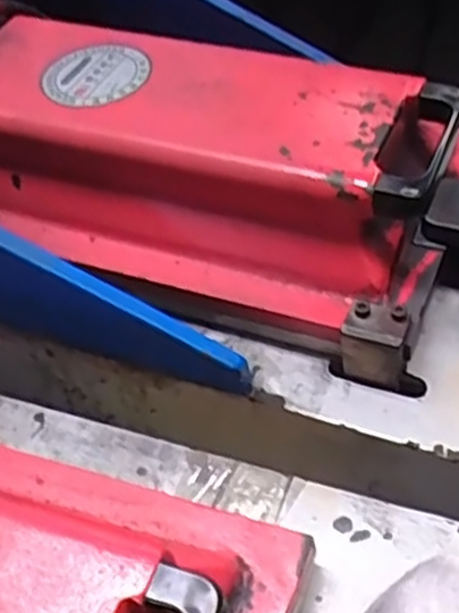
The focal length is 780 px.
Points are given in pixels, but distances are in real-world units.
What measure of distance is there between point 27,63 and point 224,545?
480 millimetres

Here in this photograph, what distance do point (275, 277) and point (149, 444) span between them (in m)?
0.166

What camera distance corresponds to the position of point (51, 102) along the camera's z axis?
69.7 centimetres

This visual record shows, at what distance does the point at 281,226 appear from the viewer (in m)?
0.631

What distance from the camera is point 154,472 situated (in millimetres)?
597

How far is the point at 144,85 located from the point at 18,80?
11.6 centimetres

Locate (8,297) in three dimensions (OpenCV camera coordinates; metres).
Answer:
(-0.181, -0.007, 0.669)

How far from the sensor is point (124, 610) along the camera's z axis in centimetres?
39.4

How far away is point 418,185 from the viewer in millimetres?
578

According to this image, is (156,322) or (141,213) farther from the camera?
(141,213)

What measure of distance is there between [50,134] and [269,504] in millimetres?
360

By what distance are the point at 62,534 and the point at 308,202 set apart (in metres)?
0.305

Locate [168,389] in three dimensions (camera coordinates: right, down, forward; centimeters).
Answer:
(-5.0, 7.1, 67.1)

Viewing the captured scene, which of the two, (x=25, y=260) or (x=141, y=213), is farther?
(x=141, y=213)

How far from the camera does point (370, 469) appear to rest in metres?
0.630

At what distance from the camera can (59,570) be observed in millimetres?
416

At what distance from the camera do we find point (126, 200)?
27.30 inches

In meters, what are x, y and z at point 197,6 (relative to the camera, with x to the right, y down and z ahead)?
(-0.033, -0.326, 0.848)

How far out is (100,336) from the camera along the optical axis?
64.9cm

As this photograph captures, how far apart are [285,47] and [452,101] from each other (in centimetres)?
24.7
